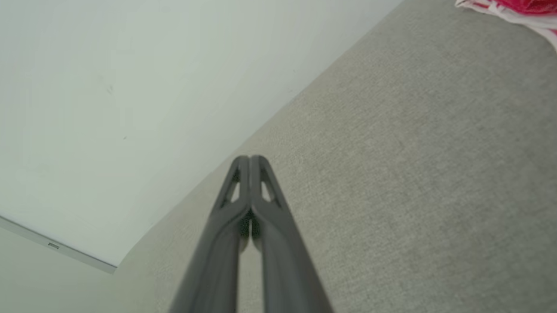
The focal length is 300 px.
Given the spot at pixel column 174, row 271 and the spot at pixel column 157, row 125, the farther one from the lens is the spot at pixel column 157, row 125.
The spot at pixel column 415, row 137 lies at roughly 8.6 inches from the camera.
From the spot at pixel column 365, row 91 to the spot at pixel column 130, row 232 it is 37.0 inches.
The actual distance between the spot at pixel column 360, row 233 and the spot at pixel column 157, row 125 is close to 24.5 inches.
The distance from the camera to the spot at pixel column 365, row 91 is 11.6 inches.
